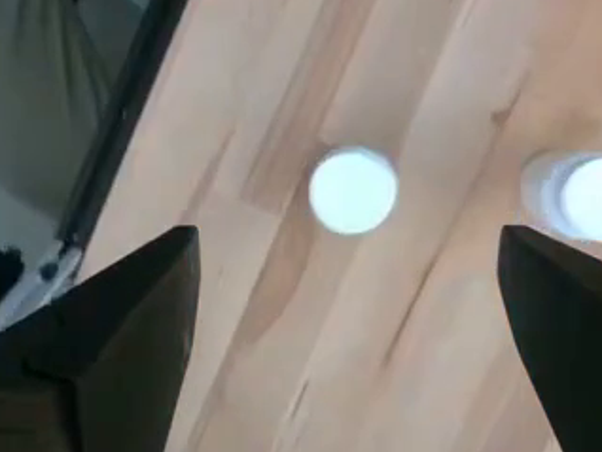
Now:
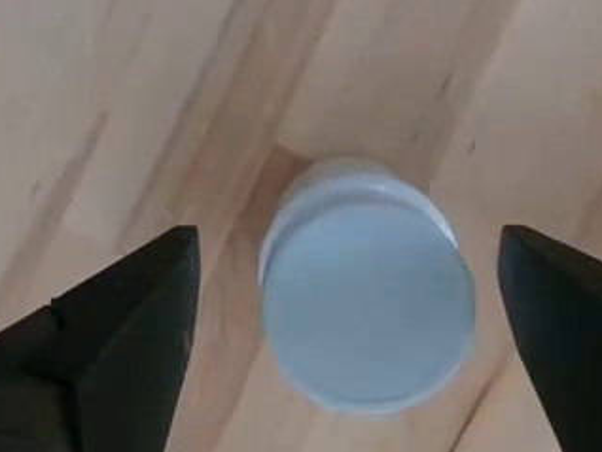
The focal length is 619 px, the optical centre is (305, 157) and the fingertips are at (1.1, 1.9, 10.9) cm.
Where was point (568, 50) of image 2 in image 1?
[465, 86]
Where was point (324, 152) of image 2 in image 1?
[342, 142]
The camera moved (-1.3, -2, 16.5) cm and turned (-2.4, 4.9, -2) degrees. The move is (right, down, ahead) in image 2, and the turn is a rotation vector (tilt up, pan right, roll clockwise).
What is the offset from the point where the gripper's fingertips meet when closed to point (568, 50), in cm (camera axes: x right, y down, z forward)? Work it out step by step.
Match in image 1: (465, 86)
Lens distortion: small
Without the rotation = (465, 86) rotated by (2.4, -4.9, 2) degrees = (413, 66)
Shift in x = 413 - 568 = -155 px
Pixels from centre = 413 - 305 = 108 px
Depth = (focal length * move right - pixels from centre * move ahead) / shift = (619 * (-1.3) - 108 * 16.5) / (-155) = (-804.7 - 1782) / (-155) = -2586.7 / (-155) = 16.7 cm
Right of the camera = (x - centre x) * depth / focal length = (568 - 305) * 16.7 / 619 = 7.1 cm
Down from the camera = (y - centre y) * depth / focal length = (50 - 157) * 16.7 / 619 = -2.9 cm
Offset = (right, down, depth) - fingertips = (7.1, -2.9, 16.7) - (1.1, 1.9, 10.9) = (6.0, -4.8, 5.8) cm
Between the fingers? no
